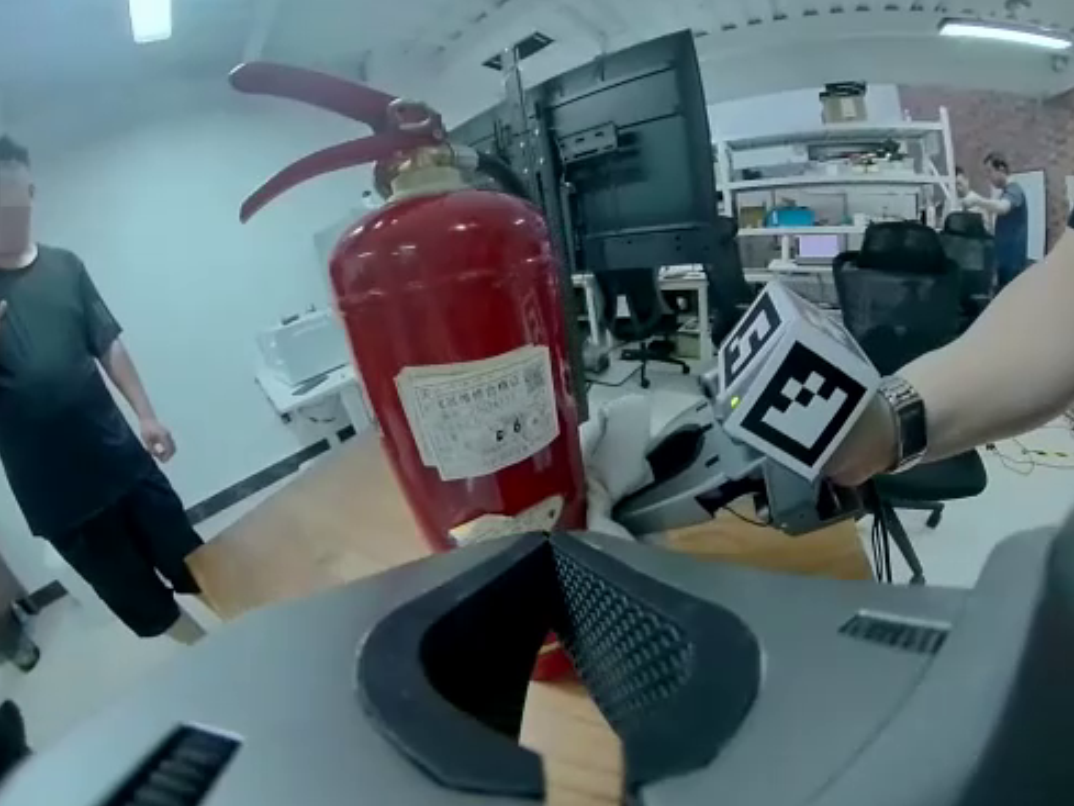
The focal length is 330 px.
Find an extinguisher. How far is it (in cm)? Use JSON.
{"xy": [457, 367], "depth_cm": 14.0}
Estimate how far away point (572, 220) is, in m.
1.041
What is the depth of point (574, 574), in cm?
8.4
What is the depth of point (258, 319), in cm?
170.7
